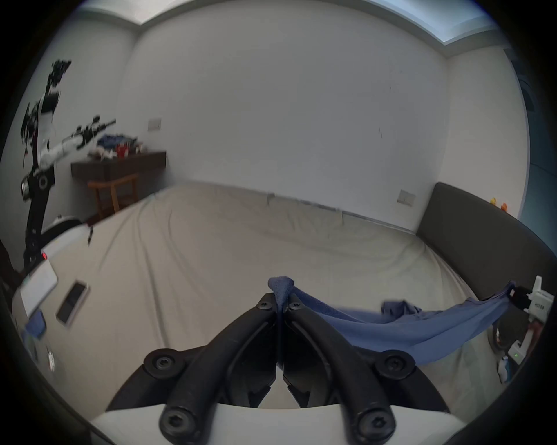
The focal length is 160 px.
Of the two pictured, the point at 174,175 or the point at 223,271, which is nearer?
the point at 223,271

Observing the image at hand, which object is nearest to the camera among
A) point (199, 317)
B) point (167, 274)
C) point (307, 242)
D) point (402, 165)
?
point (199, 317)

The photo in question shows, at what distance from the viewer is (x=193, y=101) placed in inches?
36.02

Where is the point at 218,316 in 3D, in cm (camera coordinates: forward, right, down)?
(30.8, -13.2, 20.3)

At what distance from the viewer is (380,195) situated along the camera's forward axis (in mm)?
1078

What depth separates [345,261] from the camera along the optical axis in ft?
1.95

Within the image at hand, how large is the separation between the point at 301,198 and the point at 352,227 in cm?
42.3

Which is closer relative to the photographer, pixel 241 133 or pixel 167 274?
pixel 167 274

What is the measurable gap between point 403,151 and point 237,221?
1230mm

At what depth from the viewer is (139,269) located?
344mm

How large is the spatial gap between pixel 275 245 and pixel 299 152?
0.72 m

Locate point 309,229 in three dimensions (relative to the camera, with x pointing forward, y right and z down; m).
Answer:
(0.780, 0.150, 0.031)

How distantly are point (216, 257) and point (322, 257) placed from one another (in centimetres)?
37.0

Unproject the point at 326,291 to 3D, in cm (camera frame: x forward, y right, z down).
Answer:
(44.0, 13.7, 19.7)

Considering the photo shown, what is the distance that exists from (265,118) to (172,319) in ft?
3.77

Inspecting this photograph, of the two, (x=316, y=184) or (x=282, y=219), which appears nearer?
(x=282, y=219)

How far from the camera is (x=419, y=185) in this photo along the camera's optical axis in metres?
0.99

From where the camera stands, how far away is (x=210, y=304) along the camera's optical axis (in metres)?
0.33

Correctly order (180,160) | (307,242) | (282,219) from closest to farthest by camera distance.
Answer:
1. (307,242)
2. (282,219)
3. (180,160)

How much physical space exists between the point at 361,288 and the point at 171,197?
102.8 cm

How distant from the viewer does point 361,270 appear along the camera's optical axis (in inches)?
21.90

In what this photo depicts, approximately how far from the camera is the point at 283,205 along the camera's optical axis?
1.01 metres

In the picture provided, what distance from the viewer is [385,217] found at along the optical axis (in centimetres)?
114.1
